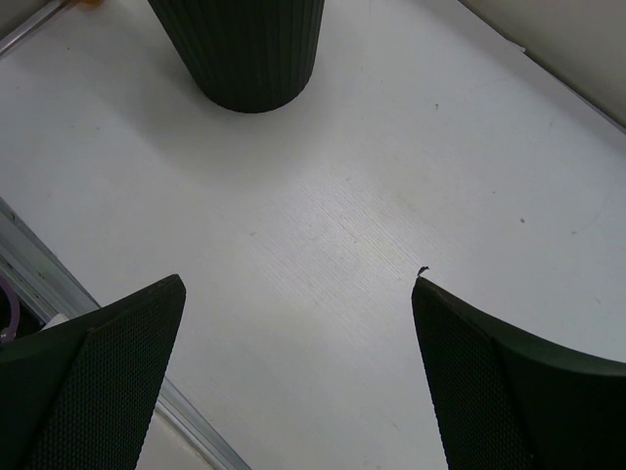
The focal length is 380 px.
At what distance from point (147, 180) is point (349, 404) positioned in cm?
39.9

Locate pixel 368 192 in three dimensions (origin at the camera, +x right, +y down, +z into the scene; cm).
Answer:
(7.6, -6.7, 53.1)

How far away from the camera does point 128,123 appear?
0.54 metres

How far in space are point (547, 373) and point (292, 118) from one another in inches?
20.84

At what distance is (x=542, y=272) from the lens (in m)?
0.52

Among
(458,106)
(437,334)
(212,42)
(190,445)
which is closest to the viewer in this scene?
(437,334)

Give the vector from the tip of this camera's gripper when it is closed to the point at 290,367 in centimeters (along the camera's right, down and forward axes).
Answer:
(-2.2, 14.2, 33.1)

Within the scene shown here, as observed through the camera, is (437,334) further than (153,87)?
No

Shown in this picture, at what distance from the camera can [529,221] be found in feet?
1.74

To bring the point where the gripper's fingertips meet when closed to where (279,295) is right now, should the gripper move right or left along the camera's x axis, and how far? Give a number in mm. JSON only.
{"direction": "left", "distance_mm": 38}

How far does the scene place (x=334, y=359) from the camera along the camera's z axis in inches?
19.06

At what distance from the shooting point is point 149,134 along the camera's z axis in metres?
0.54

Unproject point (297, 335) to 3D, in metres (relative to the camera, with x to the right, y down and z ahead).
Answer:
(-0.020, 0.120, 0.489)

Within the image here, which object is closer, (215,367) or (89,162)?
(215,367)

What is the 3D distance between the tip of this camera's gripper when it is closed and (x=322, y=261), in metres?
0.36

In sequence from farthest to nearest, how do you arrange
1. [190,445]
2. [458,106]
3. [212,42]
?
1. [458,106]
2. [190,445]
3. [212,42]

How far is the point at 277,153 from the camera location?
1.765ft

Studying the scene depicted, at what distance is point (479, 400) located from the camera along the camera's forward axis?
0.09m

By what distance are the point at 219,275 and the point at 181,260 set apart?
0.06 m

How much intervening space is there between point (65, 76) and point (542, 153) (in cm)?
70.5

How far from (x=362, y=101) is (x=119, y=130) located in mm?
349

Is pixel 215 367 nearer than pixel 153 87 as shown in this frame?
Yes

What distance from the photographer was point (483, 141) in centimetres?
55.2

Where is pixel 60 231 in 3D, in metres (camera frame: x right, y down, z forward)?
(-0.338, -0.012, 0.507)

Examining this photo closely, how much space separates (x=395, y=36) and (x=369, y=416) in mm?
544

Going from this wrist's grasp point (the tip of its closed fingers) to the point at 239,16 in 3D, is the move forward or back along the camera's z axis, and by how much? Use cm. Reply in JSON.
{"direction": "forward", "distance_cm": 20.5}

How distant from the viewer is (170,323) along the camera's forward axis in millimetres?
137
